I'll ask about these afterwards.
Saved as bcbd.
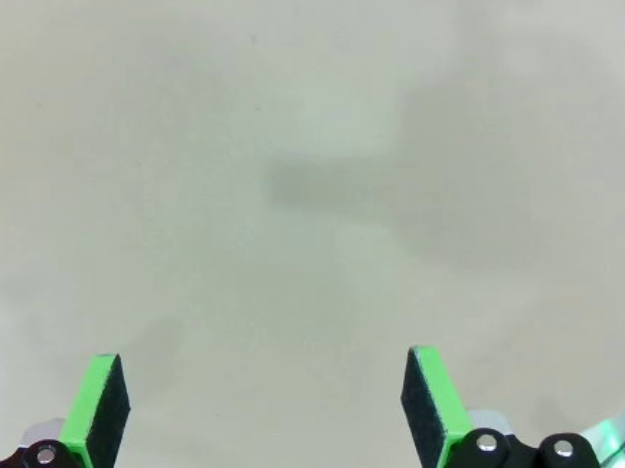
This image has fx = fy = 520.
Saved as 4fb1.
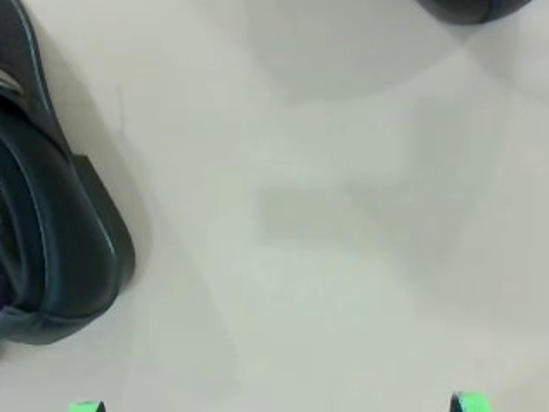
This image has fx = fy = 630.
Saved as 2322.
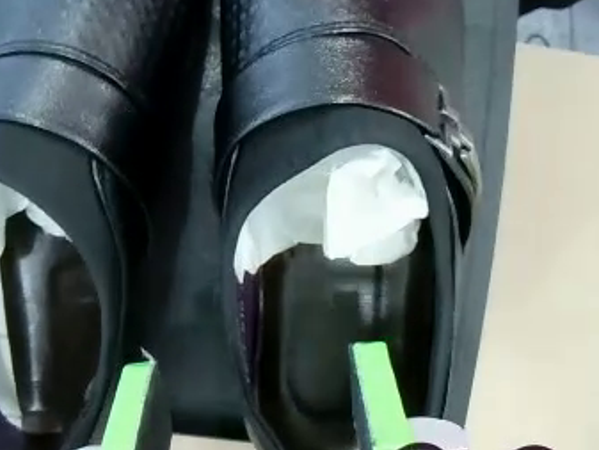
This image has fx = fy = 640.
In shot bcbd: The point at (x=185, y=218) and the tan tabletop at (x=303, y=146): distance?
Just about 0.088 m.
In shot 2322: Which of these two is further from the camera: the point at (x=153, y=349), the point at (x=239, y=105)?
The point at (x=153, y=349) is further.
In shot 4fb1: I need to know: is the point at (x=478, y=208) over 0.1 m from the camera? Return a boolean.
true
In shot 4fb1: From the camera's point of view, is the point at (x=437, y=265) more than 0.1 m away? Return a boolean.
true
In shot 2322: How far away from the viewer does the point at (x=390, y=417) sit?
Maybe 0.115 m.
